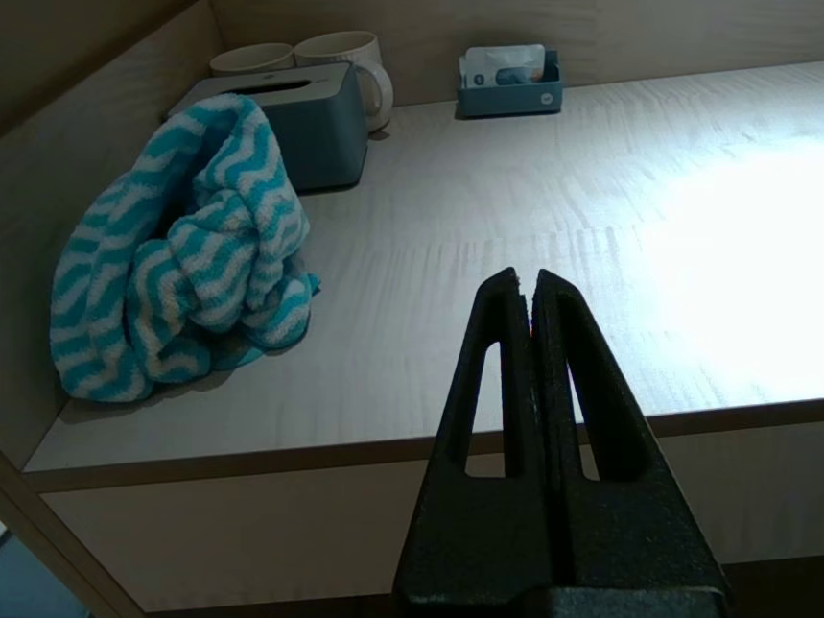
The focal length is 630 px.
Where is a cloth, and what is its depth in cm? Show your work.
Location: (180, 296)
Edge pixels: (52, 292), (299, 205)
Span in the image = √((299 - 52)² + (292 - 205)²) = 262 px
Physical span ≈ 15.3 cm
Distance = focal length · physical span / span in the image = 630 · 15.3 / 262 = 36.8 cm
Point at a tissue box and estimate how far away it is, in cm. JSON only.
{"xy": [521, 99], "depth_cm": 67.8}
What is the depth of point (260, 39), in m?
0.688
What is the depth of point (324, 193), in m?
0.589
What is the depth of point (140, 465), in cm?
35.6
